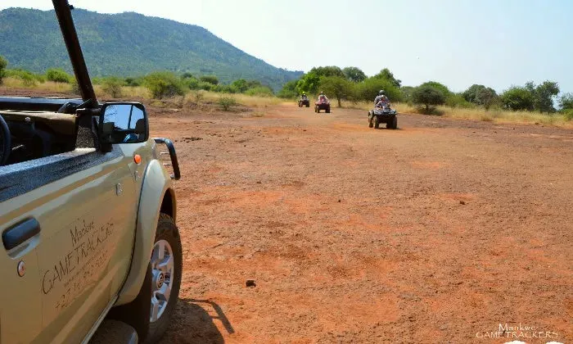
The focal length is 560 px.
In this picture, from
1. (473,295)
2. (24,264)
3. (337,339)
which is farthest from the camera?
(473,295)

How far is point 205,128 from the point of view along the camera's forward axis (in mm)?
19984

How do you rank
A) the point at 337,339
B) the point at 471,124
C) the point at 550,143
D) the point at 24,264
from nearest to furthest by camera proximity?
the point at 24,264, the point at 337,339, the point at 550,143, the point at 471,124

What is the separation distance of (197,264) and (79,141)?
281 cm

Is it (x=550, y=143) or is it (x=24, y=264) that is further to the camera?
(x=550, y=143)

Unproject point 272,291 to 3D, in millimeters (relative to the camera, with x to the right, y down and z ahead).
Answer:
(-114, 1002, 4688)

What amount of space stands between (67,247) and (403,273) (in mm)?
3744

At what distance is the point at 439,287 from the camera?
4832mm

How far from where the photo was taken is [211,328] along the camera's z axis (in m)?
3.93

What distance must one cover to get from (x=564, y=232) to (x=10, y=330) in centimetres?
664

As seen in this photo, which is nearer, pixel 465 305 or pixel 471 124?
pixel 465 305

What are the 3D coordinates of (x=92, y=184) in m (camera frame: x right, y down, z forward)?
(-0.81, 0.05, 2.33)

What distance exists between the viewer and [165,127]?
19.7 metres

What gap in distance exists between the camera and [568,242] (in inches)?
248

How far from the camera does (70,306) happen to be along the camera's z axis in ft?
6.82

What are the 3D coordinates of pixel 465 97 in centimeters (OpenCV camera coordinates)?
(2319, -971, 7225)

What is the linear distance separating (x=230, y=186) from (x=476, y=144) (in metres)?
10.5

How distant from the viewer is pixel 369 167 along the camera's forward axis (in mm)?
11445

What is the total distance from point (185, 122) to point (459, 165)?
1319cm

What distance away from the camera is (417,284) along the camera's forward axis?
491 cm

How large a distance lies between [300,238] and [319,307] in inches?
72.9

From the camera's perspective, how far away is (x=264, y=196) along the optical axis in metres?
8.26

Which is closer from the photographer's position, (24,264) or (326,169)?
(24,264)
